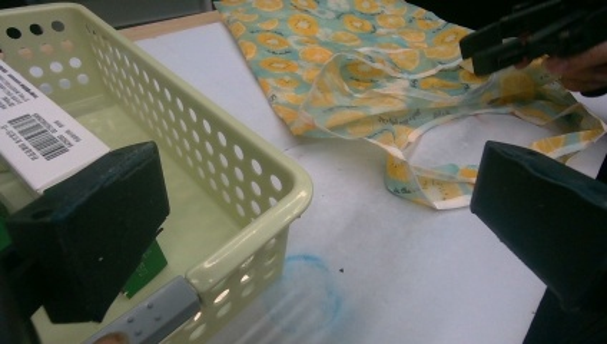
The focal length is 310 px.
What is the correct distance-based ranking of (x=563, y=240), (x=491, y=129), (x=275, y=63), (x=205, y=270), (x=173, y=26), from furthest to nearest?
(x=173, y=26) → (x=275, y=63) → (x=491, y=129) → (x=205, y=270) → (x=563, y=240)

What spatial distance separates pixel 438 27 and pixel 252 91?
13.24 inches

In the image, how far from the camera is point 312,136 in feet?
0.928

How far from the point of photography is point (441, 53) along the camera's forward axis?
1.446 ft

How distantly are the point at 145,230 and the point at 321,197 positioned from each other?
0.174 meters

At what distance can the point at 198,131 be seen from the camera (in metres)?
0.191

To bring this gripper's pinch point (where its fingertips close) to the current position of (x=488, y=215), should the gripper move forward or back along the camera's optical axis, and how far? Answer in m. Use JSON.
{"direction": "back", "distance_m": 0.029}

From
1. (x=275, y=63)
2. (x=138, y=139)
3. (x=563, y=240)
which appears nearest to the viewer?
(x=563, y=240)

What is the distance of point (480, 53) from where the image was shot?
29.4cm

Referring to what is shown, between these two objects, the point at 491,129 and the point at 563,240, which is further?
the point at 491,129

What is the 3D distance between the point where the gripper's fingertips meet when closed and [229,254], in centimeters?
4.5

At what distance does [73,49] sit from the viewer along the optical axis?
274 millimetres

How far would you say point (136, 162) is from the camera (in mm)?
72

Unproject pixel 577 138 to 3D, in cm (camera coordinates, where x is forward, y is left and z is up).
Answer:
(29.7, -26.4, 3.3)

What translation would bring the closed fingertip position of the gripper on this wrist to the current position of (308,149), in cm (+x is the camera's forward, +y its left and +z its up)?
(17.1, 0.1, 1.6)

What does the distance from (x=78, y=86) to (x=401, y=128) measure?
0.310 m

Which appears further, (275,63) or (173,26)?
(173,26)

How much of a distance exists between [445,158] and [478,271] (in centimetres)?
11.2

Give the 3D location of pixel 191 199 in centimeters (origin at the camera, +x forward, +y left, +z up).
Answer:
(22.6, 8.2, -2.0)

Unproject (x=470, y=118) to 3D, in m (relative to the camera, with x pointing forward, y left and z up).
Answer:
(0.332, -0.179, 0.058)

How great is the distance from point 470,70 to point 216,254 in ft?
1.372

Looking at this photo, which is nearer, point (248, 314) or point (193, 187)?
point (248, 314)

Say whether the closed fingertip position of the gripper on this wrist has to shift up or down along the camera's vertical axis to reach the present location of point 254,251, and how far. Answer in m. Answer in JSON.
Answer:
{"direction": "down", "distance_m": 0.033}

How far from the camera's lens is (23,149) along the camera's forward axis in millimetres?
121

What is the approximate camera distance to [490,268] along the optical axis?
0.685ft

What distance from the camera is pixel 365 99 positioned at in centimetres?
33.3
